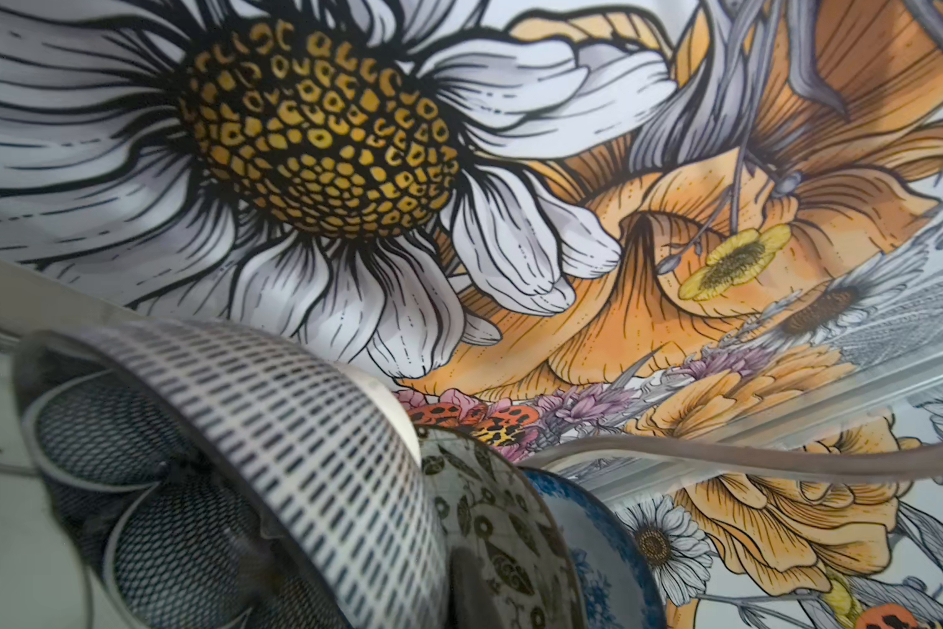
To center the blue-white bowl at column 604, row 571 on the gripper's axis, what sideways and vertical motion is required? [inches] Right: 3 in; down: 4 in.
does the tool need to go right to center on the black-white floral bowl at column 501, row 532 Yes.
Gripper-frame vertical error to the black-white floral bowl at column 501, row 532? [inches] Down: 2 in.
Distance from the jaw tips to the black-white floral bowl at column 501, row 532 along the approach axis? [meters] 0.05 m.
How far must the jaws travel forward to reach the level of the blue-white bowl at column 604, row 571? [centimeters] 7 cm.
